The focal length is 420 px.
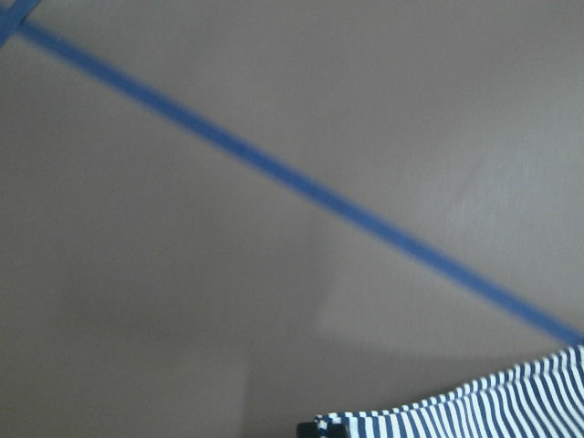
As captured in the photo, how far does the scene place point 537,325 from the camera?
0.765 ft

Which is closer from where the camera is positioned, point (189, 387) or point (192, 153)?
point (189, 387)

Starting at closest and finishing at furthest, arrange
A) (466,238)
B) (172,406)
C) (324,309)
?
(172,406) < (324,309) < (466,238)

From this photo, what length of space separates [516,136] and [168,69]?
204 mm

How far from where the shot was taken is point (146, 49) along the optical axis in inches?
9.01

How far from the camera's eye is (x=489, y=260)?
0.236 metres

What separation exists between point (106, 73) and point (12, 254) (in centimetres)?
10.2

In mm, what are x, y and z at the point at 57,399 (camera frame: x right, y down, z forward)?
(-103, 79, 187)

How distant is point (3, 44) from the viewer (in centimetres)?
21.7

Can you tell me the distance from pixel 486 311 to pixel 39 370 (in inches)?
8.75

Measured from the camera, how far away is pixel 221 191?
0.219 meters

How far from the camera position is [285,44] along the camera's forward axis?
0.243 m

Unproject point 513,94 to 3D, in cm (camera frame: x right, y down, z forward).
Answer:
(13.5, -7.8, 26.0)

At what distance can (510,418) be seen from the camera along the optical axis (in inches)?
8.62

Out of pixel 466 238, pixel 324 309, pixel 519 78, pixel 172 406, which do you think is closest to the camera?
pixel 172 406

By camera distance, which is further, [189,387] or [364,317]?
[364,317]

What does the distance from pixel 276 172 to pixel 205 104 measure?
53 mm

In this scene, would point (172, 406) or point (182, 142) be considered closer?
point (172, 406)

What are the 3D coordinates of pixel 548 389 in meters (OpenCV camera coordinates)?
(0.137, 0.090, 0.226)

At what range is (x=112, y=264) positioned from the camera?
7.98 inches

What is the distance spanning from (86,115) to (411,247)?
0.183 m

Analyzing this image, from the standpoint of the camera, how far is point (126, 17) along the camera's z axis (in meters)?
0.231
